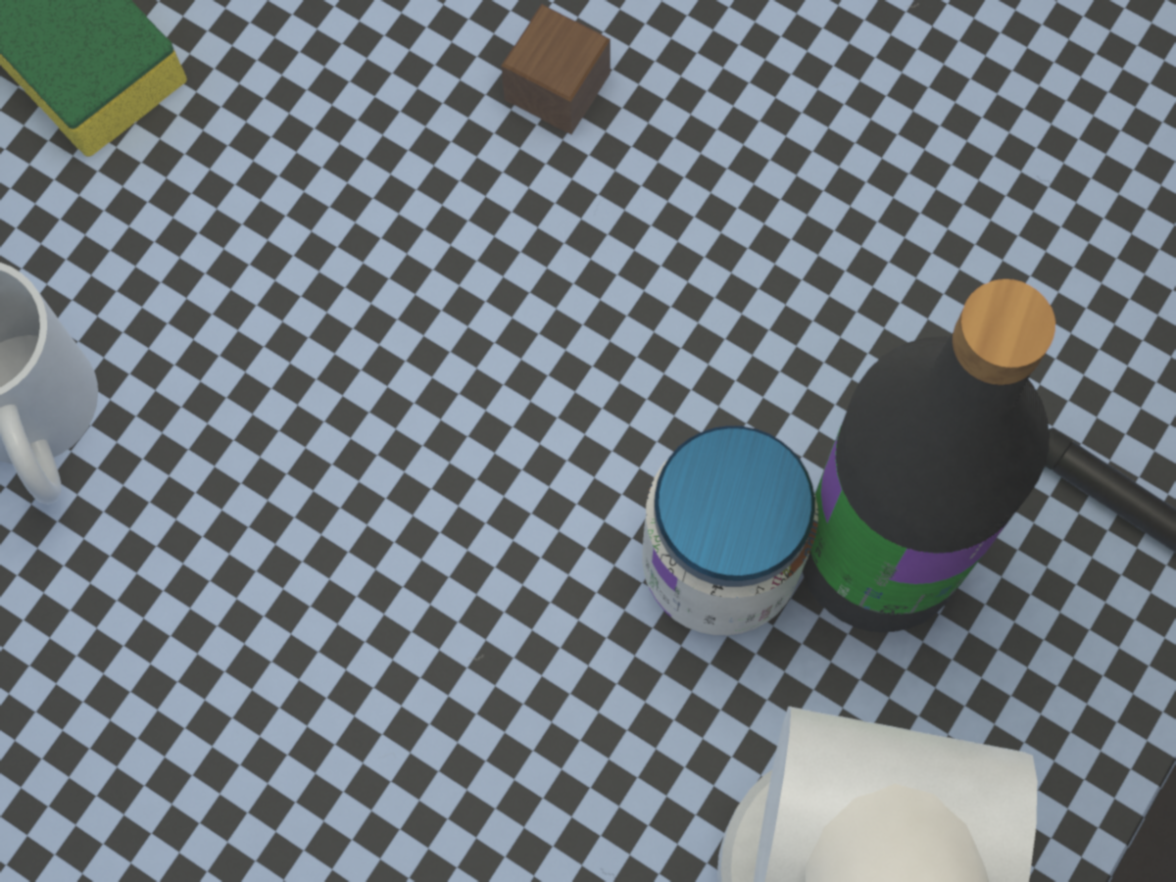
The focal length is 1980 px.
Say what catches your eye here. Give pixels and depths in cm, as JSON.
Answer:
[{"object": "jar", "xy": [728, 529], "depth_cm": 81.8}, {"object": "mug", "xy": [42, 389], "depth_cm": 87.3}]

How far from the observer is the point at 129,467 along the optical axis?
93.5 cm

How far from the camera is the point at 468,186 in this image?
0.977 meters

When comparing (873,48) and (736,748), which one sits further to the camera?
(873,48)

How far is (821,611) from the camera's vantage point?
2.995ft

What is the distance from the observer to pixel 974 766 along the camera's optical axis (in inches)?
27.43

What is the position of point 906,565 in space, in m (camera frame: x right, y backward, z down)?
(0.127, -0.790, 0.050)

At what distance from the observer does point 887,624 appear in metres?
0.893

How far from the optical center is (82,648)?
2.983 feet

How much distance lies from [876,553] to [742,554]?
5.7 centimetres

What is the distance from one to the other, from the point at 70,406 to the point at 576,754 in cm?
28.1

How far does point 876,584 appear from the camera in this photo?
830 millimetres

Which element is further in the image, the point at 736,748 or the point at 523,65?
the point at 523,65

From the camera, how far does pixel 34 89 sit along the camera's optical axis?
953 millimetres

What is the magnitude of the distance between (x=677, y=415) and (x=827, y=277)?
0.333ft

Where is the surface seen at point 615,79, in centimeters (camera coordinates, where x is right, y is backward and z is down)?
(1.4, -99.4, -18.1)

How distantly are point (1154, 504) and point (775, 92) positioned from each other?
0.275 m
